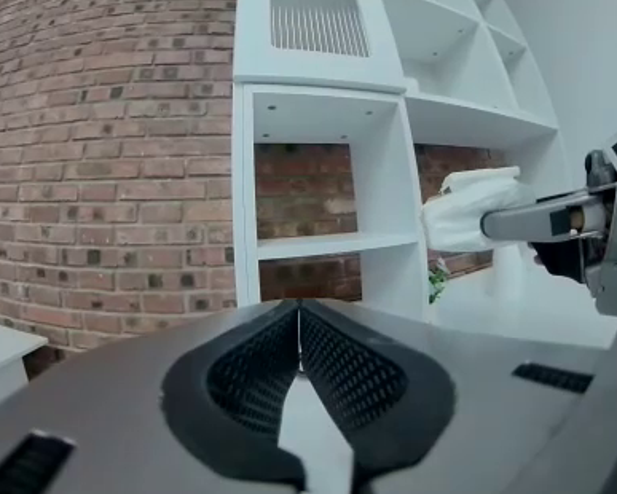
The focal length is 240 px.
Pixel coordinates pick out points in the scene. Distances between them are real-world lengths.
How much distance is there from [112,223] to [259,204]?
0.391m

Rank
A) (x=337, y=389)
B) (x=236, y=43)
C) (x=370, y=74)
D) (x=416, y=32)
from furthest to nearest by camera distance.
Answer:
(x=416, y=32)
(x=370, y=74)
(x=236, y=43)
(x=337, y=389)

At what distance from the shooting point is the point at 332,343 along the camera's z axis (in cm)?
9.3

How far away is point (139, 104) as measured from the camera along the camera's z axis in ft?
1.619

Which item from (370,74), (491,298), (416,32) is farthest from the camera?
(491,298)

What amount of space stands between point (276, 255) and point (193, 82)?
580mm

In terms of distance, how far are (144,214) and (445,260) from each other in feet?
3.032

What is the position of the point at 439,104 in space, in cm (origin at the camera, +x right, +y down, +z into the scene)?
(27.0, -27.1, 39.3)

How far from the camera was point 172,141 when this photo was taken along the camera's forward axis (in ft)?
1.750

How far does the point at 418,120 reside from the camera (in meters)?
0.474

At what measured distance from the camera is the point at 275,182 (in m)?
0.613

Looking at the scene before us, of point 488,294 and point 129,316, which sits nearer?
point 129,316

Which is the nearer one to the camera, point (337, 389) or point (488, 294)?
point (337, 389)

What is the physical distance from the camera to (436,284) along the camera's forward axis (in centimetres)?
52.3

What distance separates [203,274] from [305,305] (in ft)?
1.799

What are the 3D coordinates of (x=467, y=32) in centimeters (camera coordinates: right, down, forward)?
(50.4, -60.4, 46.3)

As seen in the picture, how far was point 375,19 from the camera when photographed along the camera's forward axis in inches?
12.56

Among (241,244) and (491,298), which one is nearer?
(241,244)

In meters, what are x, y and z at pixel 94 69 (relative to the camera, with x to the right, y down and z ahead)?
(-0.651, -0.490, 0.433)

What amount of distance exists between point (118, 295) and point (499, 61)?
121.1cm

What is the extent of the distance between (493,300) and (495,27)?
2.743ft

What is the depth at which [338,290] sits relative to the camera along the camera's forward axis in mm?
686

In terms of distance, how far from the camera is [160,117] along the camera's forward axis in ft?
1.690
